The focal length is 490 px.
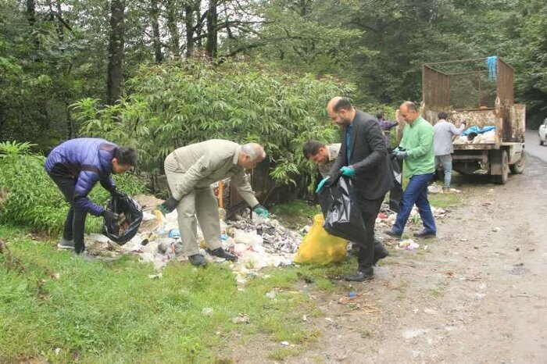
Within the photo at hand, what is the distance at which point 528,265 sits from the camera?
5.45m

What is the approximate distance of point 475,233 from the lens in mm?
7082

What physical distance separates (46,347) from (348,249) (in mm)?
3690

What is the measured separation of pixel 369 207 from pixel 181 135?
3.47 meters

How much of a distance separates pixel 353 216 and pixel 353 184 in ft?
1.07

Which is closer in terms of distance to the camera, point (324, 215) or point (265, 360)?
point (265, 360)

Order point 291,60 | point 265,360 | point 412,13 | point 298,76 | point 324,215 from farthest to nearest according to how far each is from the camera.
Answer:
point 412,13
point 291,60
point 298,76
point 324,215
point 265,360

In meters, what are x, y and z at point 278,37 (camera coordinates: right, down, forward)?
(0.18, -5.09, 17.31)

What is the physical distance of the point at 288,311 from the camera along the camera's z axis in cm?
423

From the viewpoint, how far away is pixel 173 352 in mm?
3402

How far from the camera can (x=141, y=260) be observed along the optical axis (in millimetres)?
5277

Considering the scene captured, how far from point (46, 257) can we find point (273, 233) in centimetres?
298

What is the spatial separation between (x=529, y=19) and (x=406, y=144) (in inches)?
1217

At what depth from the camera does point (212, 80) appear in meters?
7.56

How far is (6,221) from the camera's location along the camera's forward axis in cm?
575

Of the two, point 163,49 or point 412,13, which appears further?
point 412,13

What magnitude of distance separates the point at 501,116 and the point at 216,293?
30.1ft

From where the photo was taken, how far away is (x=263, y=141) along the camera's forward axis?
7535 millimetres

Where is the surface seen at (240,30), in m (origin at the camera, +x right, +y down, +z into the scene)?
(-1.20, -5.48, 17.78)

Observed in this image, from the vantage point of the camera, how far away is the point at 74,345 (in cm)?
332

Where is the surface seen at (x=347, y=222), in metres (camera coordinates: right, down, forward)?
(0.68, 0.37, 4.55)

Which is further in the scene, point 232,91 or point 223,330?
point 232,91

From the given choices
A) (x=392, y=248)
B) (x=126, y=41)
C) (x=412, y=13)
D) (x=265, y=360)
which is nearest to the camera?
(x=265, y=360)
